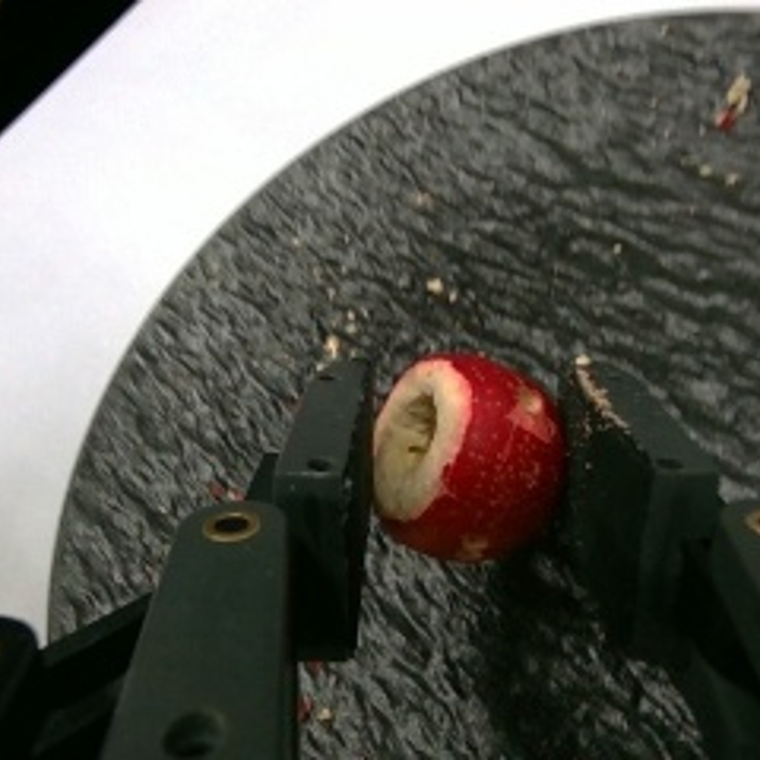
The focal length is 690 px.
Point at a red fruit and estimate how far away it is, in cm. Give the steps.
Position in the image: (470, 441)
Opposite edges: (468, 356), (468, 558)
Size in pixels = 558 − 356 = 202 px
Physical size ≈ 2.8 cm
Depth = focal length × physical size / size in pixels = 690 × 2.8 / 202 = 9.6 cm
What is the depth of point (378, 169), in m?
0.189
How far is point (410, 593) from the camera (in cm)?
12.8
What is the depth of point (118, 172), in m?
0.315
